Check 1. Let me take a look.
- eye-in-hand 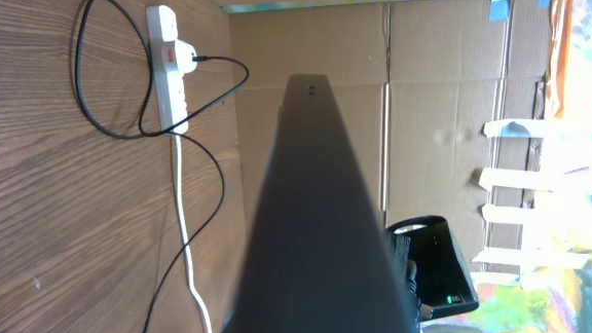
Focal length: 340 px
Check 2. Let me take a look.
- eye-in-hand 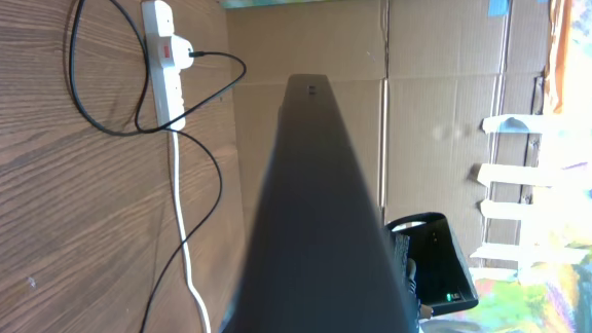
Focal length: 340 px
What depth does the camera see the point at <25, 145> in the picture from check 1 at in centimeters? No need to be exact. 31 cm
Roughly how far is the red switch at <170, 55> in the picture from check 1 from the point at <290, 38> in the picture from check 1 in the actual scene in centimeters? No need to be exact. 51 cm
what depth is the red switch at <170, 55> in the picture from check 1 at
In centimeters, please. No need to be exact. 52 cm
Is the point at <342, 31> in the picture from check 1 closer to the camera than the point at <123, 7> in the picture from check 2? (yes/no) no
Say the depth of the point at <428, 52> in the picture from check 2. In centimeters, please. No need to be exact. 92 cm
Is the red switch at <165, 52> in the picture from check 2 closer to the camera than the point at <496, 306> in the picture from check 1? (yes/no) yes
